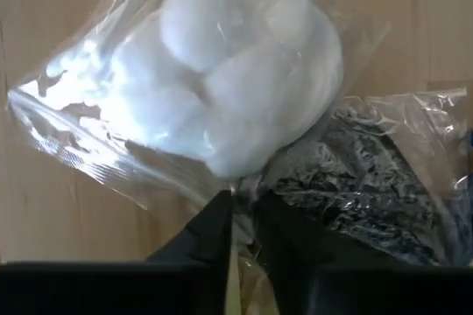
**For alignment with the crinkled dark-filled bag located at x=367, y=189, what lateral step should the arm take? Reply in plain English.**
Laterally, the crinkled dark-filled bag located at x=367, y=189 lies away from the gripper tips by 1.9 inches right.

